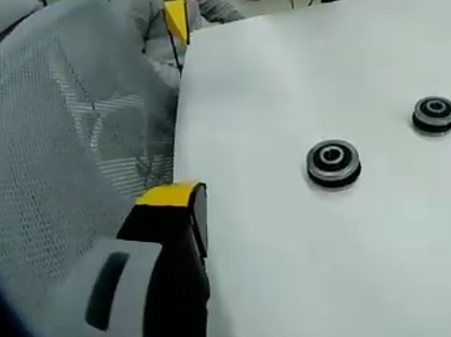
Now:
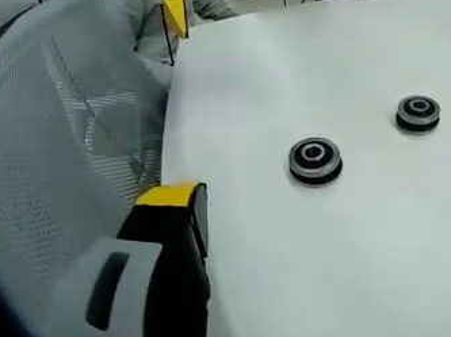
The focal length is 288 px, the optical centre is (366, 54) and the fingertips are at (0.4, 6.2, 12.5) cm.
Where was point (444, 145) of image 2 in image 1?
out of view
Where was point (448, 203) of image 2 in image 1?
out of view
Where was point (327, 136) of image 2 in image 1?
[345, 138]
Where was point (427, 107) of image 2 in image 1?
[443, 108]
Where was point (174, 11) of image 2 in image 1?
[174, 17]
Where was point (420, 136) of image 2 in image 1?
[437, 137]
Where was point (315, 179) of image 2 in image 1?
[334, 182]
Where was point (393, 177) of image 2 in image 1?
[411, 179]
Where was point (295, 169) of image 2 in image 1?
[314, 172]
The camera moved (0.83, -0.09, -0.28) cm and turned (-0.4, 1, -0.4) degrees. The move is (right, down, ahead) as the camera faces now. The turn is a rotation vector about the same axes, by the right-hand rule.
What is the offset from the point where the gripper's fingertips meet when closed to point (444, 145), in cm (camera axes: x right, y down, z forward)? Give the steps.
In image 1: out of view, so can't triangulate
Estimated depth ≈ 24.6 cm
Right of the camera ≈ 7.1 cm
Down from the camera ≈ 8.3 cm
From the fingertips = (right, down, depth) − fingertips = (7.1, 8.3, 24.6) − (0.4, 6.2, 12.5) = (6.7, 2.1, 12.1) cm
Is that point where the fingertips would close? no
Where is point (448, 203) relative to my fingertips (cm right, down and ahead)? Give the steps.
In image 1: out of view, so can't triangulate
Estimated depth ≈ 18.8 cm
Right of the camera ≈ 6.2 cm
Down from the camera ≈ 11.2 cm
From the fingertips = (right, down, depth) − fingertips = (6.2, 11.2, 18.8) − (0.4, 6.2, 12.5) = (5.8, 5.0, 6.3) cm
Is that point where the fingertips would close? no
